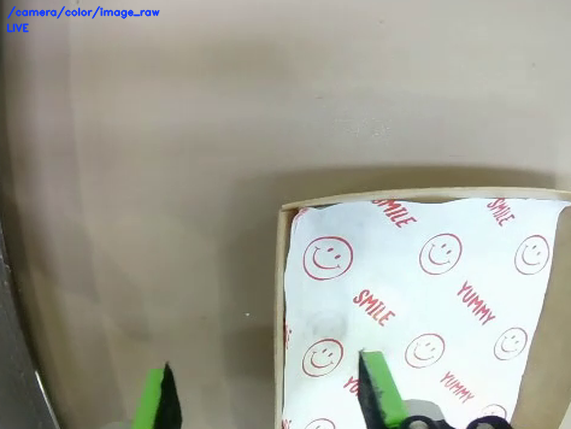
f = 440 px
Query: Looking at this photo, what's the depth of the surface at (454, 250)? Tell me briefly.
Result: The depth of the surface at (454, 250) is 16.0 cm.
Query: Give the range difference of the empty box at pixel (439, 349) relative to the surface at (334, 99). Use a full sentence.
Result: From the viewpoint, the empty box at pixel (439, 349) is farther than the surface at (334, 99) by approximately 3.0 cm.
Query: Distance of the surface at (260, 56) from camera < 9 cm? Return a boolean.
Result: False
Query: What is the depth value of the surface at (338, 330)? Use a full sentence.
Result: Looking through the camera, the surface at (338, 330) is about 16.7 cm away.
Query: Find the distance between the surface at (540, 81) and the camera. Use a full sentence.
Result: Along the camera's viewing axis, the surface at (540, 81) is 14.5 cm out.
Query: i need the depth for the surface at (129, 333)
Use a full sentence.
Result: The distance from the camera to the surface at (129, 333) is 16.1 cm.
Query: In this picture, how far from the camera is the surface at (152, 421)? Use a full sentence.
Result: The camera is separated from the surface at (152, 421) by 10.0 cm.
